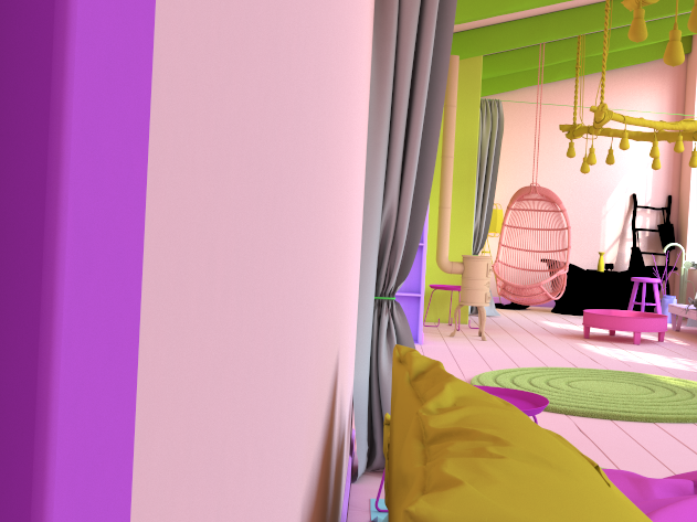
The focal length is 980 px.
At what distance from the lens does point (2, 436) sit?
0.22 meters

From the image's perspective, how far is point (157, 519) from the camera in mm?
366

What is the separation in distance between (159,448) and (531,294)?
33.6ft

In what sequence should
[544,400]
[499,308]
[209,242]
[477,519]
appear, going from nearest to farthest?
[209,242] → [477,519] → [544,400] → [499,308]

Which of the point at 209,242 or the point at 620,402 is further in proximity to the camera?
the point at 620,402

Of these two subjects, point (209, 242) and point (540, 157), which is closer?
point (209, 242)

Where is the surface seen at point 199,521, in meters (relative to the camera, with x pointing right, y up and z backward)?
(-0.07, -0.12, -0.46)

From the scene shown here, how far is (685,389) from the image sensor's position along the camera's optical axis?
22.3ft

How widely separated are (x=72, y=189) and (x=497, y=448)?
1298 millimetres

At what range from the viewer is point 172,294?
0.37 meters

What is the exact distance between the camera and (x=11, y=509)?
0.22m

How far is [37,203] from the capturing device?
22 cm

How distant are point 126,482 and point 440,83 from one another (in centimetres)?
429

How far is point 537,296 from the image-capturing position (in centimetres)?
1039

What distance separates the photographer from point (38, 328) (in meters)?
0.22

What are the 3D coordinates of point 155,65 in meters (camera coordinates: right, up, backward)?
(-0.06, 0.06, -0.32)

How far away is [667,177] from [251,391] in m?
14.5

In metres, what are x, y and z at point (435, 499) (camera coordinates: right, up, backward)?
(0.11, -0.29, -1.19)

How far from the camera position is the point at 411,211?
453 centimetres

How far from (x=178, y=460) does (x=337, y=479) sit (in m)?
2.28

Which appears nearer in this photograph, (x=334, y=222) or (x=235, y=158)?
(x=235, y=158)

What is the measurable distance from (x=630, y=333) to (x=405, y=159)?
730 cm

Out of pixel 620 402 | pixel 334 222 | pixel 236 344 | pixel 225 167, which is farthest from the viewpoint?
pixel 620 402
